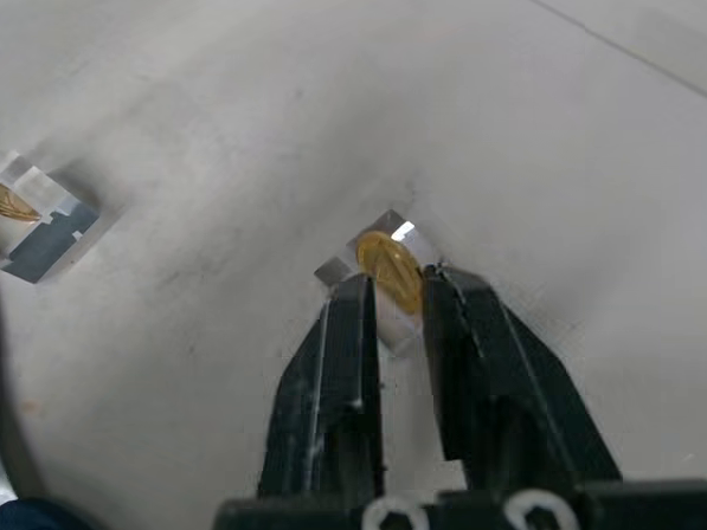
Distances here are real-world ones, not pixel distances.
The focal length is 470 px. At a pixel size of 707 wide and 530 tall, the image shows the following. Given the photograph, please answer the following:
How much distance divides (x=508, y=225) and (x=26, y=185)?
0.481ft

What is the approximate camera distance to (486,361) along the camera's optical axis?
0.219ft

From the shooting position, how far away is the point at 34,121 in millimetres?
161

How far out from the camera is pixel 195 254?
0.142m

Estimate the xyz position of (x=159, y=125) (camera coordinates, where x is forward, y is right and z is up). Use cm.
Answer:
(16.0, -6.7, 4.8)

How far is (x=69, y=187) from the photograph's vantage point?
0.151 metres

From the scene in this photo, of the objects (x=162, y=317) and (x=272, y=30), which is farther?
(x=272, y=30)

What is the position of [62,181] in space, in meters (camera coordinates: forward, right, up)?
(0.152, -0.096, 0.028)

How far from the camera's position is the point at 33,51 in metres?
0.173

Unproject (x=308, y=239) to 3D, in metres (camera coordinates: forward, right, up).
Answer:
(0.143, -0.014, 0.008)

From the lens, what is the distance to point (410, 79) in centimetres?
16.5

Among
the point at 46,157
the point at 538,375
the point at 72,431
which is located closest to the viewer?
the point at 538,375

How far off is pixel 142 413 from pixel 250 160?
0.084 m

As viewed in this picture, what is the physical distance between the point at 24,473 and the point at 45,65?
14.2 cm

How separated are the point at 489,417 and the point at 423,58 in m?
0.142

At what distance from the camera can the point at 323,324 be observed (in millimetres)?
77

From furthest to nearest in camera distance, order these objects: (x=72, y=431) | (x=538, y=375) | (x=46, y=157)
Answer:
(x=46, y=157) > (x=72, y=431) > (x=538, y=375)

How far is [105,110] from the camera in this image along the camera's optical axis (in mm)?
162

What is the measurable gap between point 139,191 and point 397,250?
9.2 centimetres

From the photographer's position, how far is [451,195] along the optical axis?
146 millimetres

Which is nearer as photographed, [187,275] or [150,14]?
[187,275]

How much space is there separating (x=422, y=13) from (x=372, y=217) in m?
0.090
